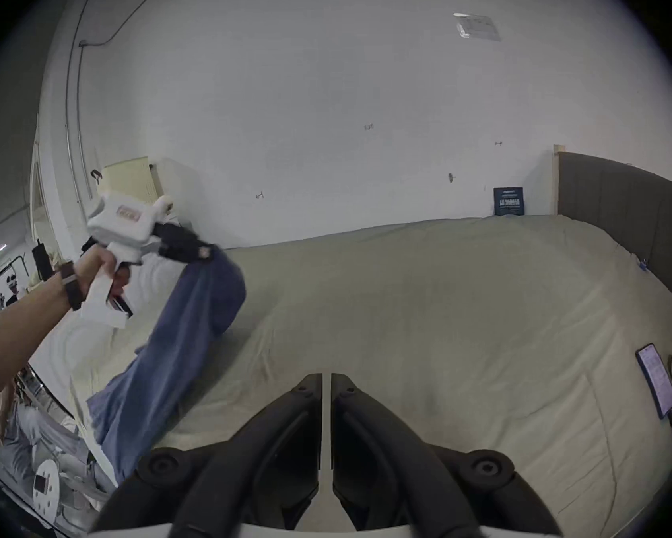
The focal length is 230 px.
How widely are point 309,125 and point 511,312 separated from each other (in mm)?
1075

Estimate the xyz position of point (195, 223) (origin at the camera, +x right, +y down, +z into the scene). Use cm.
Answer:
(-97.2, -32.8, 134.9)

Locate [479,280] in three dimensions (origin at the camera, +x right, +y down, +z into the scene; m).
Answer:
(0.345, 0.025, 0.473)

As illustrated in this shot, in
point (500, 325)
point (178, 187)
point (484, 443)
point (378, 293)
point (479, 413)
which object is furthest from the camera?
point (178, 187)

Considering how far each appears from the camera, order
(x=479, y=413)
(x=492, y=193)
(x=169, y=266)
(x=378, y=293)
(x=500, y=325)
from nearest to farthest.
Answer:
(x=479, y=413)
(x=500, y=325)
(x=378, y=293)
(x=492, y=193)
(x=169, y=266)

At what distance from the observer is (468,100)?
0.72 meters

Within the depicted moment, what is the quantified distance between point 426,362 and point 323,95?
1116 mm

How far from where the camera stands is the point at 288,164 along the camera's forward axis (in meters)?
1.05

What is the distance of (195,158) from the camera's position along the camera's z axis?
1.12 metres

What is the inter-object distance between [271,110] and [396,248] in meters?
0.92

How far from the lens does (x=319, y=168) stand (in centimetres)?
103.1

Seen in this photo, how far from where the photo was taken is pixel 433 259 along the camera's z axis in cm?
62.3

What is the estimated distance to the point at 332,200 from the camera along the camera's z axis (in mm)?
1089

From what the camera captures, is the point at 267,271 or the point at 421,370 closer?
the point at 421,370

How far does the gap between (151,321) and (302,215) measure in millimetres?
867

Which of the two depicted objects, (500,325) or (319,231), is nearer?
(500,325)

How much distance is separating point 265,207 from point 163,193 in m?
0.91

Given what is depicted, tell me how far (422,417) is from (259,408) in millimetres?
249

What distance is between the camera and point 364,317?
1.517ft

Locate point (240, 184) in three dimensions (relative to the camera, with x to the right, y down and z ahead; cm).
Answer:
(-53.7, -48.2, 115.3)

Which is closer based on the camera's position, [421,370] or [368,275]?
[421,370]

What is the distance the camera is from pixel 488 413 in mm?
216

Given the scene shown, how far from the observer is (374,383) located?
31.3 centimetres
